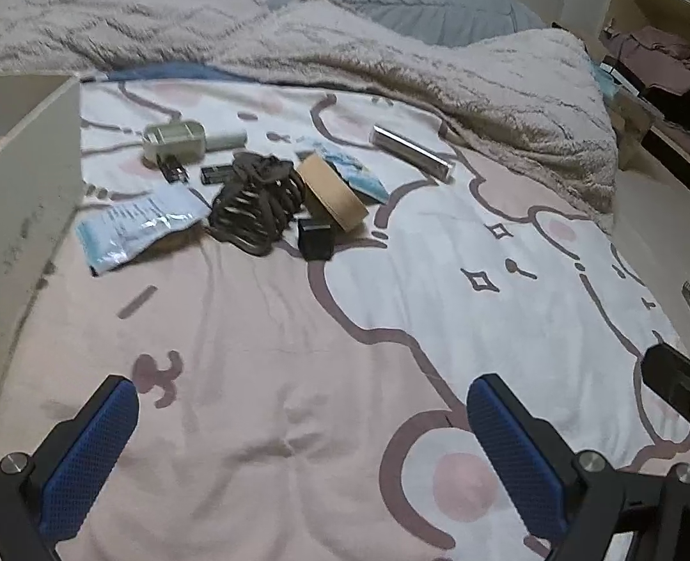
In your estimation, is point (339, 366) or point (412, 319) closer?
point (339, 366)

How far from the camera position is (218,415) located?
18.7 centimetres

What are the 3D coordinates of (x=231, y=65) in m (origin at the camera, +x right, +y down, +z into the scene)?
(-0.163, -0.320, 0.505)

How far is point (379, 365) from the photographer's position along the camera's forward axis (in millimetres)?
235

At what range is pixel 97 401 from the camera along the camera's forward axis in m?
0.082

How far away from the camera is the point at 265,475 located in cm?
17.1

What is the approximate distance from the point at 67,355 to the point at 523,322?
1.053ft

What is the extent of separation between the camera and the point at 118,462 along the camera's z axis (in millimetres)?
151

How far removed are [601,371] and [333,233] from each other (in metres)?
0.249

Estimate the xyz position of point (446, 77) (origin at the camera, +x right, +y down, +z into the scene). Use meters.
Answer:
(0.160, -0.302, 0.524)

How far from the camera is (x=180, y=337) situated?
0.703 ft

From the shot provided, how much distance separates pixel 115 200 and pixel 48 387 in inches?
7.16

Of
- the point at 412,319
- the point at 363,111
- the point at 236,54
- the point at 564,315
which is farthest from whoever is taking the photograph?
the point at 236,54

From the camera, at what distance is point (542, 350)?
0.898ft

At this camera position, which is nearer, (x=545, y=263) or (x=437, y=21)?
(x=545, y=263)

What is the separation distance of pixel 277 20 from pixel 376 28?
189mm

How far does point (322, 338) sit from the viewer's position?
0.785 ft
